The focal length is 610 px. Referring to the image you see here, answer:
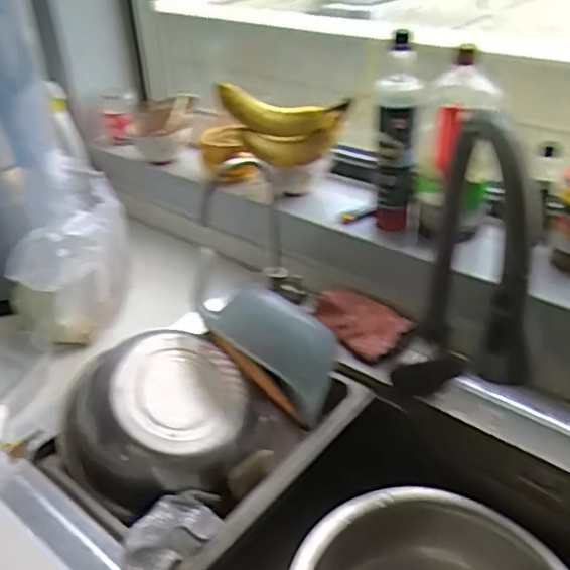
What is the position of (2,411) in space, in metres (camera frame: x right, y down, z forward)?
(-0.352, 0.157, 0.758)

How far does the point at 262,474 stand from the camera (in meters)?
0.730

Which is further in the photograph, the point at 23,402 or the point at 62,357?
the point at 62,357

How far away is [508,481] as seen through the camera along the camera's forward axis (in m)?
0.737

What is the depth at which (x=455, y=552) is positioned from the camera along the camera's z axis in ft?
2.406

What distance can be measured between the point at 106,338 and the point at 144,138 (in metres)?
0.408

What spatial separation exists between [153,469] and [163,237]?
1.754 ft

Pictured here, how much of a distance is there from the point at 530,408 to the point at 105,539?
514mm

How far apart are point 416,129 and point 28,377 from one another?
2.059ft

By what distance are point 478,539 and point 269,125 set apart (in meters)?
0.629

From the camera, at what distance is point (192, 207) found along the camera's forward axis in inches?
44.11

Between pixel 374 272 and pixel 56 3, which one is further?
pixel 56 3

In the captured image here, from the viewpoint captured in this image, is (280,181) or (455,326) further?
(280,181)

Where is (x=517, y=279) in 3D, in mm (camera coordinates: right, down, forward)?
(180, -4, 471)

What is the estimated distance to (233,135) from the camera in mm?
995

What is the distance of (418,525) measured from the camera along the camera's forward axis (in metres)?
0.751

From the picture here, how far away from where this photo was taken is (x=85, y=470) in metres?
0.736

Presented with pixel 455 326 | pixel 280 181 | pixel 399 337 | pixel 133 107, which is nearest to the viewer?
pixel 455 326

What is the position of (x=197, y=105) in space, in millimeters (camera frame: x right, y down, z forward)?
(-157, -323, 1093)

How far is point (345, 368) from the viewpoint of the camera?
0.832 metres

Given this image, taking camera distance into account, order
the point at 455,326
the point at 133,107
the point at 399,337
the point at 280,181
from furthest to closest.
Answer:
the point at 133,107
the point at 280,181
the point at 399,337
the point at 455,326

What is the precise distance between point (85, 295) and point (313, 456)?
387 millimetres

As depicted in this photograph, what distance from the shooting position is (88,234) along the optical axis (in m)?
0.827
